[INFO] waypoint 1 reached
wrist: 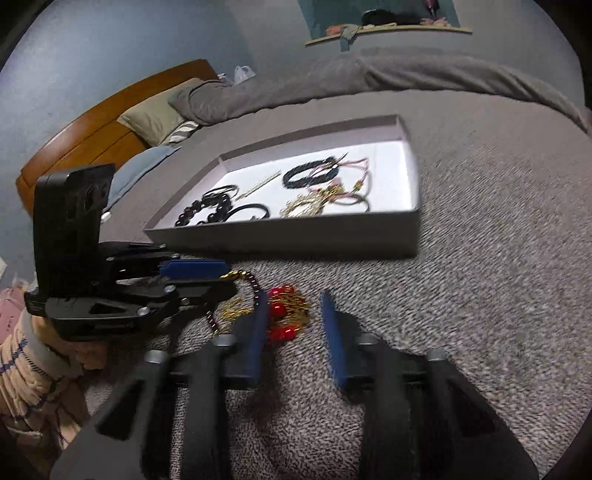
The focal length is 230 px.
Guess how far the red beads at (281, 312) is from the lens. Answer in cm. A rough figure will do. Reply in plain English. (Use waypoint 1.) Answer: Looks like 12 cm.
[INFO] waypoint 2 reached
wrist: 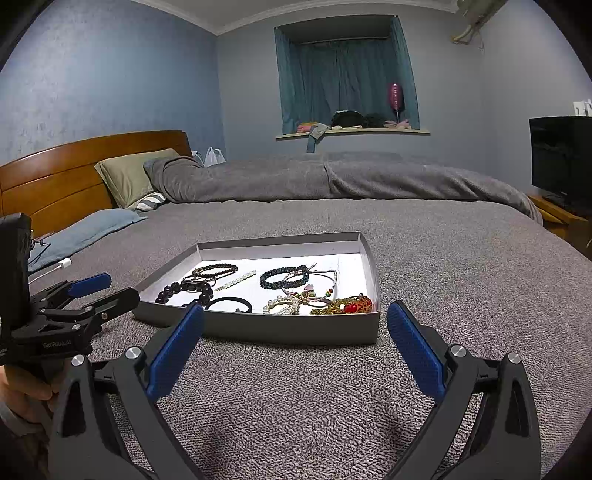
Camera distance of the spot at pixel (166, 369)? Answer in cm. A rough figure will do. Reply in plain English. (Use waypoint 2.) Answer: Maybe 6 cm.
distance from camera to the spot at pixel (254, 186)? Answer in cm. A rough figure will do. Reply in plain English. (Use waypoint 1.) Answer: About 27 cm from the camera.
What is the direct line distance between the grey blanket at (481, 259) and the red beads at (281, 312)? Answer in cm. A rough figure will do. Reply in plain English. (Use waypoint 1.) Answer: Straight line: 12 cm.
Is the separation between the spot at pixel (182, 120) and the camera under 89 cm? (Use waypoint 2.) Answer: no
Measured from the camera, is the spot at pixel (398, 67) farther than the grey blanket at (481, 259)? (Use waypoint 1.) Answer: yes
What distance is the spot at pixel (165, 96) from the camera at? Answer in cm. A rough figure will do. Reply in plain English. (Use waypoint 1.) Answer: That's 106 cm.
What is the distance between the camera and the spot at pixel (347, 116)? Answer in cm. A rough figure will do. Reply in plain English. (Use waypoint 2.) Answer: It's about 207 cm away.
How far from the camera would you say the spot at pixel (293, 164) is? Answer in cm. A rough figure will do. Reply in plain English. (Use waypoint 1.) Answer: Approximately 29 cm.
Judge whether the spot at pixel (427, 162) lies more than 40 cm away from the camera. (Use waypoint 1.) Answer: no
